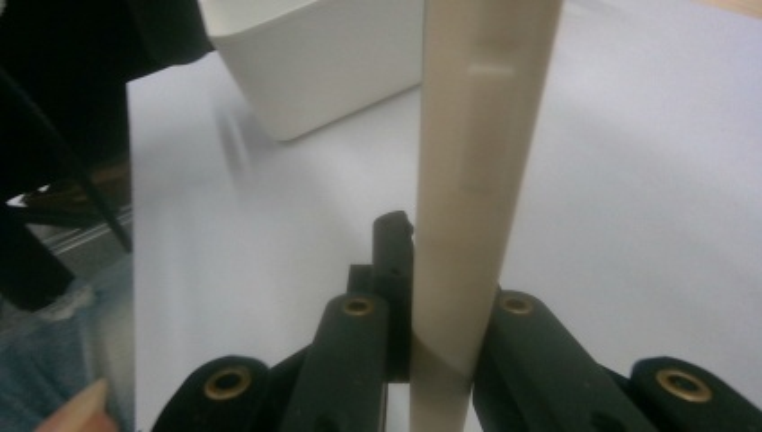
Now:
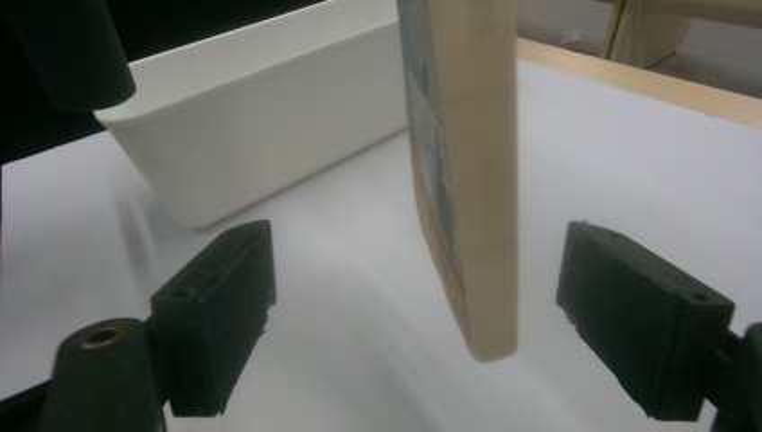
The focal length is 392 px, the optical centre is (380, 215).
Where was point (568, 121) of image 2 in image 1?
[663, 54]
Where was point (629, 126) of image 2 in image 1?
[738, 61]
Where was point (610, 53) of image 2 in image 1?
out of view
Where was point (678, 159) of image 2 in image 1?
out of view
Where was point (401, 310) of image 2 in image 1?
hidden
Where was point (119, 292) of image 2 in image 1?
[220, 189]
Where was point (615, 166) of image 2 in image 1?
[707, 103]
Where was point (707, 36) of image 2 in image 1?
out of view
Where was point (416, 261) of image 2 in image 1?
hidden
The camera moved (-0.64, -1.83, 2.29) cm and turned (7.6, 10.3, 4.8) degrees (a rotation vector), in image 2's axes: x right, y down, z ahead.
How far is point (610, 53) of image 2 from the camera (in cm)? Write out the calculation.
In image 1: out of view, so can't triangulate
Depth by eye: about 162.8 cm
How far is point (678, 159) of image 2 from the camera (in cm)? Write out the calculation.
In image 1: out of view, so can't triangulate
Depth by eye: about 28.1 cm
